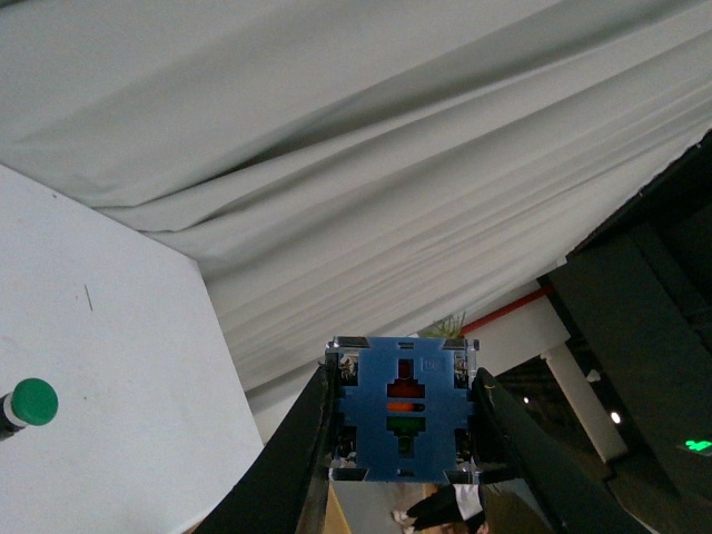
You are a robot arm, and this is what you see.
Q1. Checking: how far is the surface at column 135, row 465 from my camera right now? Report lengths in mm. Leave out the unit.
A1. 516

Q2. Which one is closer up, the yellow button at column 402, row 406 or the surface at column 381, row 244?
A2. yellow button at column 402, row 406

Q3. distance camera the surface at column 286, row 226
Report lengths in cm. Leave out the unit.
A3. 92.1

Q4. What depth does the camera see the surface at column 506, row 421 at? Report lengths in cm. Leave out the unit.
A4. 7.9

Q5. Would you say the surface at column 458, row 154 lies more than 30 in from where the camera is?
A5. Yes

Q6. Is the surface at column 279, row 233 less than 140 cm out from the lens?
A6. Yes

